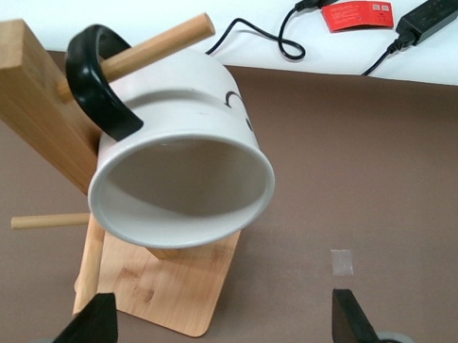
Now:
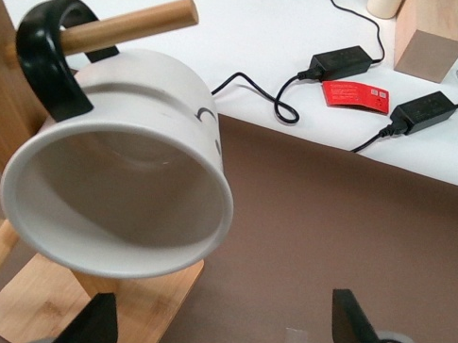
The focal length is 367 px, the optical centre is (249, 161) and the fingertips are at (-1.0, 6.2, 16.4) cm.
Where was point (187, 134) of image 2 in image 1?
[224, 126]
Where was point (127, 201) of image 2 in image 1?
[179, 182]
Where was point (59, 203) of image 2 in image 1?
[128, 199]
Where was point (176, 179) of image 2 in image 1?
[220, 161]
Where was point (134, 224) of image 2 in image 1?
[191, 201]
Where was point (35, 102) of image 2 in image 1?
[87, 122]
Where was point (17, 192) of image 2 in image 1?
[101, 203]
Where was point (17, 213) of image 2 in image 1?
[103, 217]
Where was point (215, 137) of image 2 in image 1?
[244, 116]
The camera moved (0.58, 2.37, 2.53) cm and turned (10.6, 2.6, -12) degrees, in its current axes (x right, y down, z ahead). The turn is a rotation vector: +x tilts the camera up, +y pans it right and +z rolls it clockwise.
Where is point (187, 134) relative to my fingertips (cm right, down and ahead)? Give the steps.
Same point in image 1: (224, 126)
Lens distortion: small
Without the rotation = (224, 126) rotated by (-10.6, -2.6, 12) degrees = (208, 187)
Parallax in y = 187 - 134 = 53 px
Pixels from centre = 187 - 161 = 26 px
Depth = (focal length × move down - pixels from centre × move ahead) / parallax = (367 × 2.37 - 26 × 2.53) / 53 = (869.79 - 65.78) / 53 = 804.01 / 53 = 15.2 cm
Right of the camera = (x - centre x) × depth / focal length = (187 - 249) × 15.2 / 367 = -2.6 cm
Down from the camera = (y - centre y) × depth / focal length = (134 - 161) × 15.2 / 367 = -1.1 cm
Offset = (right, down, depth) - fingertips = (-2.6, -1.1, 15.2) - (-1.0, 6.2, 16.4) = (-1.6, -7.3, -1.2) cm
Is that point where the fingertips would close? no
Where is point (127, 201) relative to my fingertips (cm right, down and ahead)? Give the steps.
Same point in image 1: (179, 182)
Lens distortion: small
Without the rotation = (179, 182) rotated by (-10.6, -2.6, 12) degrees = (150, 234)
Parallax in y = 234 - 201 = 33 px
Pixels from centre = 234 - 161 = 73 px
Depth = (focal length × move down - pixels from centre × move ahead) / parallax = (367 × 2.37 - 73 × 2.53) / 33 = (869.79 - 184.69) / 33 = 685.1 / 33 = 20.8 cm
Right of the camera = (x - centre x) × depth / focal length = (127 - 249) × 20.8 / 367 = -6.9 cm
Down from the camera = (y - centre y) × depth / focal length = (201 - 161) × 20.8 / 367 = 2.3 cm
Offset = (right, down, depth) - fingertips = (-6.9, 2.3, 20.8) - (-1.0, 6.2, 16.4) = (-5.9, -3.9, 4.4) cm
Is that point where the fingertips would close? no
